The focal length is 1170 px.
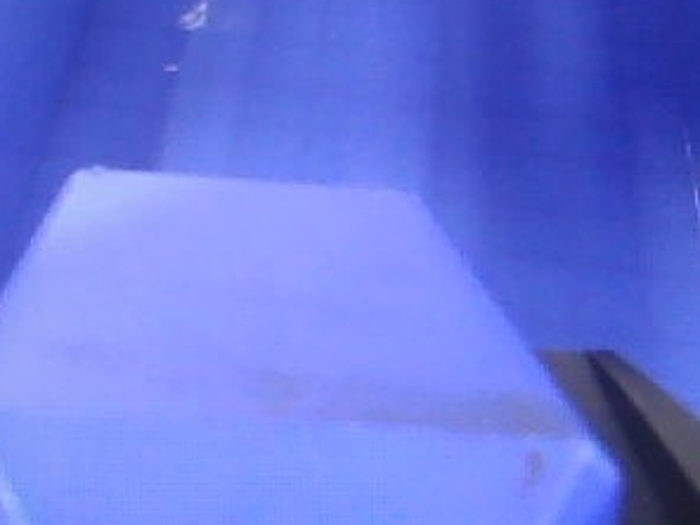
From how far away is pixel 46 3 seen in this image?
52.0 cm

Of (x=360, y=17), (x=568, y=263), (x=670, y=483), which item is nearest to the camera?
(x=670, y=483)

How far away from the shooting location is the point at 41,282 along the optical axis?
0.09m

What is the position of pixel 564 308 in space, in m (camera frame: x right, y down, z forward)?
(0.091, 0.019, 0.520)

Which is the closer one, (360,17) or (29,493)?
(29,493)

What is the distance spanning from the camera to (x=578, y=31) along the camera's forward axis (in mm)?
622

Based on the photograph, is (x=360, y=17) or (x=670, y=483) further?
(x=360, y=17)

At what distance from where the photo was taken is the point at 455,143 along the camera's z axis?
570 millimetres

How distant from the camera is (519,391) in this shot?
0.252 ft

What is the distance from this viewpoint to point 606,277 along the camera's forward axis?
1.739 feet

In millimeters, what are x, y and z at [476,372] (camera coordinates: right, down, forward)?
(8, 7, 79)

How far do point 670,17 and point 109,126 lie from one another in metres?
0.30

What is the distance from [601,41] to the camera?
61.8cm

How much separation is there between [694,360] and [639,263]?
0.164 ft

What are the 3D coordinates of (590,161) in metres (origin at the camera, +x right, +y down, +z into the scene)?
(0.113, -0.048, 0.568)

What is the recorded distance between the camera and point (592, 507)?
0.229 ft

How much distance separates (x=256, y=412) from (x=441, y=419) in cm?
1.1

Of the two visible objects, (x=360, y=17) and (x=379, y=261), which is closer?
(x=379, y=261)

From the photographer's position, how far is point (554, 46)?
0.61 metres

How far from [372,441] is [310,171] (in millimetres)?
484

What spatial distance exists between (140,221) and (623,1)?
57.7 cm

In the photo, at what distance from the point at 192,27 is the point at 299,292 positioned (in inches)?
21.13

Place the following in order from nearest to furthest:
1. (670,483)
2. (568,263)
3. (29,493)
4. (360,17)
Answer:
1. (29,493)
2. (670,483)
3. (568,263)
4. (360,17)
